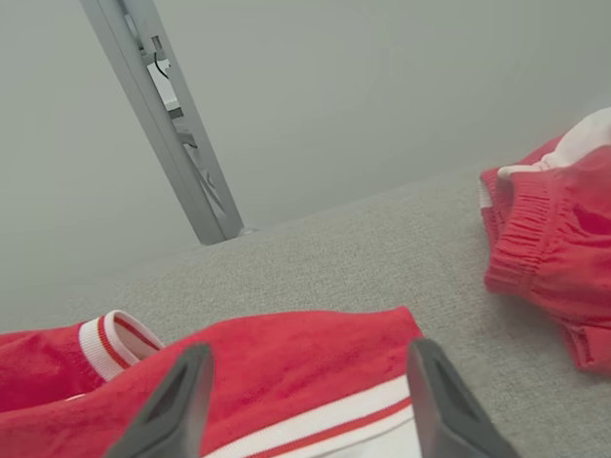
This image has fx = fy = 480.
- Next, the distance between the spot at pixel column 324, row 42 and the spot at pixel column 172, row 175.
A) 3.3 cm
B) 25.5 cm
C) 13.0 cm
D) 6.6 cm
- B) 25.5 cm
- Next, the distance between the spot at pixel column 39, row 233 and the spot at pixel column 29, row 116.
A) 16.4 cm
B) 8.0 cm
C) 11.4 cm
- A) 16.4 cm
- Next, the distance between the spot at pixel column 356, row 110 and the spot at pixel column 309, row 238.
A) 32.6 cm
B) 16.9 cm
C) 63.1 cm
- A) 32.6 cm
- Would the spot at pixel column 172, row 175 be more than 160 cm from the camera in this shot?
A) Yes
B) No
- B) No
